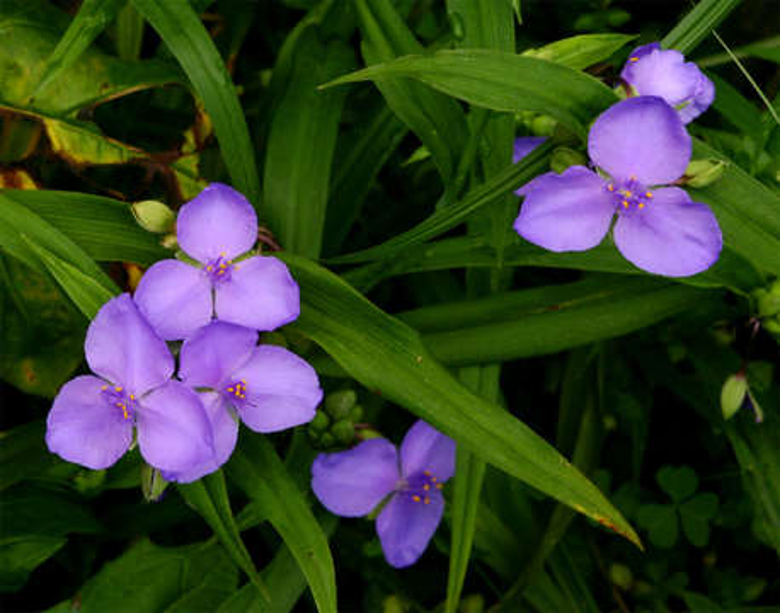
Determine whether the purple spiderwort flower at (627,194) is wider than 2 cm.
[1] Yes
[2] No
1
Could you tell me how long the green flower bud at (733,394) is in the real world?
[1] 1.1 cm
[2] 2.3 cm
1
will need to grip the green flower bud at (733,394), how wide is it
0.6 cm
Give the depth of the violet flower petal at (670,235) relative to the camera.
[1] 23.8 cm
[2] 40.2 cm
1
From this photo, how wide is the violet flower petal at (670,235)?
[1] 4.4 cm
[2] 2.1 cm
2
